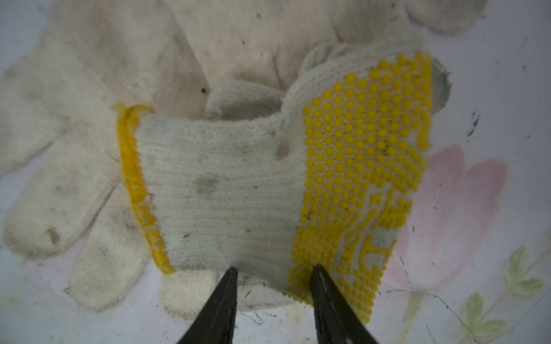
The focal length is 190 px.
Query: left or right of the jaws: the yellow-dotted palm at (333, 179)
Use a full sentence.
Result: With respect to the fingers, the yellow-dotted palm at (333, 179) is located on the right.
